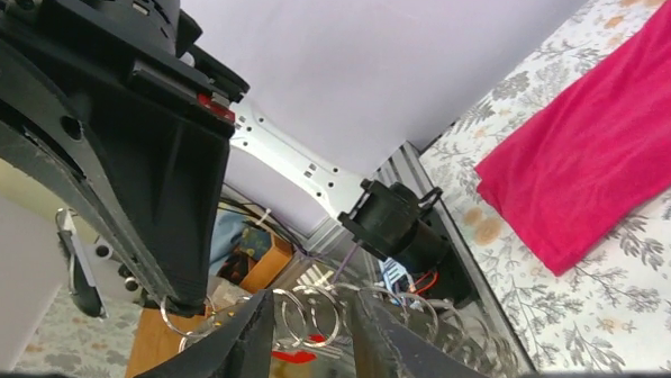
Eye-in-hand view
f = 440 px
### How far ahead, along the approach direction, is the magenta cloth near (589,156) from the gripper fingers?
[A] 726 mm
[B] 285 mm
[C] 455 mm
[B]

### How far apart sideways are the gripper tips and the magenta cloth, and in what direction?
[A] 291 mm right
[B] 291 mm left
[A]

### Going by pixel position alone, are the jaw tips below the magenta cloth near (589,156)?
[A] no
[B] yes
[B]

